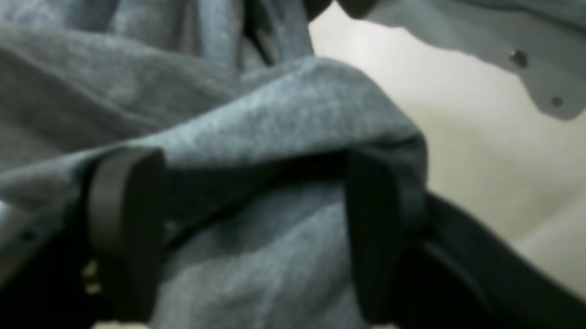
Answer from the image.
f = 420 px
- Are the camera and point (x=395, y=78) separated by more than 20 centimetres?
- Yes.
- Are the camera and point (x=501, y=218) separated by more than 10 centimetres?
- Yes.
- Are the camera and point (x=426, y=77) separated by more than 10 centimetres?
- Yes.
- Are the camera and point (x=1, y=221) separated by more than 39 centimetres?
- No.
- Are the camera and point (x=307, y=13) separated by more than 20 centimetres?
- Yes.
